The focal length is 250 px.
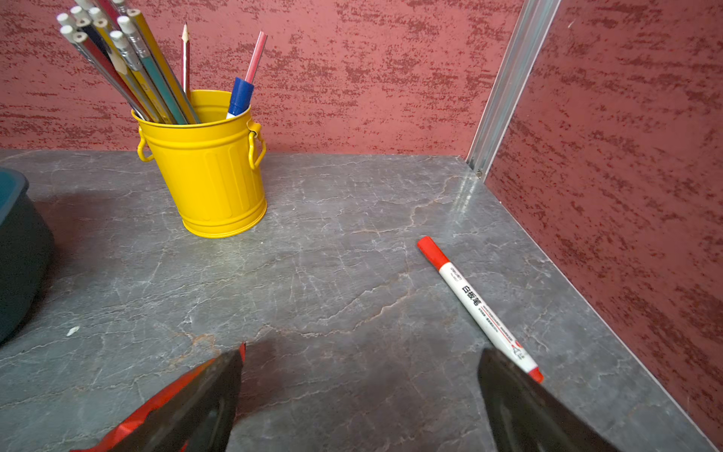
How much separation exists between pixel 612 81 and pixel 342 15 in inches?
13.03

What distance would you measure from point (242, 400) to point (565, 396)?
23.1cm

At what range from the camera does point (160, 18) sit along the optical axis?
31.7cm

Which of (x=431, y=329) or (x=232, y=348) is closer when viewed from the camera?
(x=232, y=348)

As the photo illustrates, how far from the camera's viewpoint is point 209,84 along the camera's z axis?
1.213 feet

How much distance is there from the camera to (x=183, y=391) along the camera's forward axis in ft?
0.236

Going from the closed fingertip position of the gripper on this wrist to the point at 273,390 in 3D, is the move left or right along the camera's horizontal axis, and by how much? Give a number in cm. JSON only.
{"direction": "left", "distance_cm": 5.9}

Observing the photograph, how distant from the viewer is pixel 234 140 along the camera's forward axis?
22.9 cm

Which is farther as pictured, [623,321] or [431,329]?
[623,321]

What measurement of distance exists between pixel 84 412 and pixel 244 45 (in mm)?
389

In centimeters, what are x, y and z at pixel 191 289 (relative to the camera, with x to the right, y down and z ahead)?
(-14.9, 5.7, 22.8)

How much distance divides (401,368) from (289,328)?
9.4 cm

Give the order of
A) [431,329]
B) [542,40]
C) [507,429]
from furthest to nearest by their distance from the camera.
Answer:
[542,40]
[431,329]
[507,429]

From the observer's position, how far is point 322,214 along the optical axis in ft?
1.041

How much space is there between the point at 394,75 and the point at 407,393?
15.48 inches

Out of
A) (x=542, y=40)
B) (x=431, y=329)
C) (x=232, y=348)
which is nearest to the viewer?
(x=232, y=348)

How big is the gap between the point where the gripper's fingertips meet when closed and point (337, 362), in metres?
0.110

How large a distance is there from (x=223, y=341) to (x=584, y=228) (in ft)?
1.352

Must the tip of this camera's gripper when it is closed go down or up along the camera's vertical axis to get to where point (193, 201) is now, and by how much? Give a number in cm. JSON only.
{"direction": "up", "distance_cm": 6.9}

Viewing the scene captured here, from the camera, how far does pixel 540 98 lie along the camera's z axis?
0.371m

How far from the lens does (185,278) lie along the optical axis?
0.235m

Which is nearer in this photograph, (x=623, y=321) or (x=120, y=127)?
(x=623, y=321)

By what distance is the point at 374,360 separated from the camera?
0.642 ft

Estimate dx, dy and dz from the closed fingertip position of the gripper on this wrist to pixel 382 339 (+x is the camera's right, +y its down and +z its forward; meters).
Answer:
(0.021, 0.040, 0.113)

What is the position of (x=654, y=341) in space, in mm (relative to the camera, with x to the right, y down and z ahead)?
(297, 111, 252)

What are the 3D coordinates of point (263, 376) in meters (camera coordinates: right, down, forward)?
(-0.067, 0.103, 0.182)

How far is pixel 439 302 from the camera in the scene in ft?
0.779
